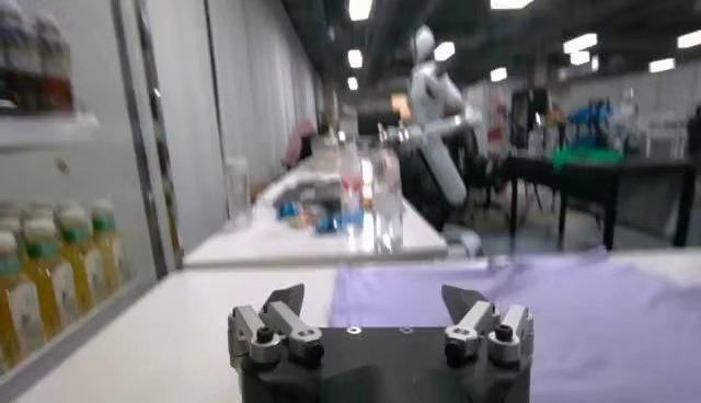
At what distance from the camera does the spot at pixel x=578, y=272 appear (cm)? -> It's roughly 49.5 cm from the lens.
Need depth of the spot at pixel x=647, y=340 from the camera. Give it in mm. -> It's roughly 362 mm from the lens.
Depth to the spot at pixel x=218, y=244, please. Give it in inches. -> Looks like 26.7 in.
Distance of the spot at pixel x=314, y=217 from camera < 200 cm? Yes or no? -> Yes
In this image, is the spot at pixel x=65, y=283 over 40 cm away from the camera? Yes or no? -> Yes
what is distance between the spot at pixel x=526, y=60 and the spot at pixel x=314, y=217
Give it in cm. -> ~473.8 cm
